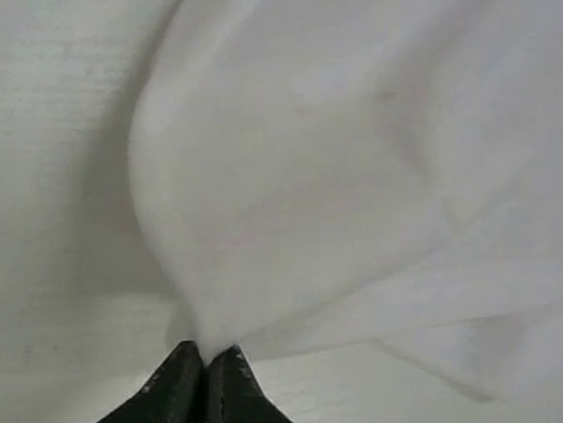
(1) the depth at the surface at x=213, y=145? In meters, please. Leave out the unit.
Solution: 0.214
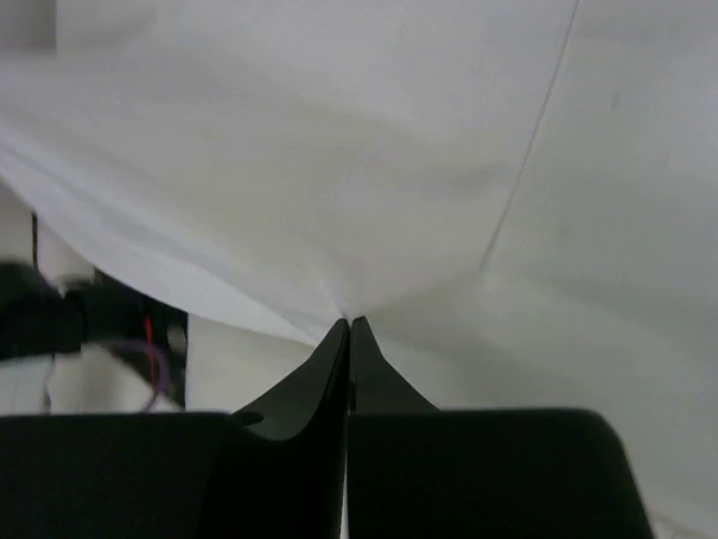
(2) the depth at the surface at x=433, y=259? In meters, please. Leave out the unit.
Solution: 0.263
